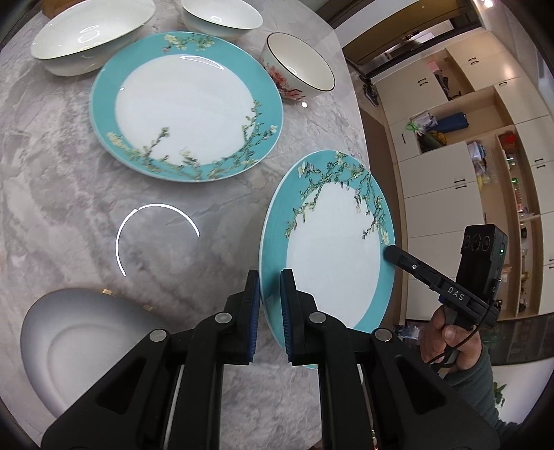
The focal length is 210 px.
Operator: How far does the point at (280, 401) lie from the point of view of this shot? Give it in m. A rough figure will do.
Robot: Approximately 0.18 meters.
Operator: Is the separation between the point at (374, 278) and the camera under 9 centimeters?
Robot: No.
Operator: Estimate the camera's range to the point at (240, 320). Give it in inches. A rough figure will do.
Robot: I'd estimate 3 inches.
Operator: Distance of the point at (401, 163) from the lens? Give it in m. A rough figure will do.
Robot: Estimated at 1.60 meters.
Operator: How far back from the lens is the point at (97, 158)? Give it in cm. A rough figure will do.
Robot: It's 14 centimeters away.
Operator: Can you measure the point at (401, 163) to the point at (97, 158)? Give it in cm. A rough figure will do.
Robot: Close to 201 centimeters.
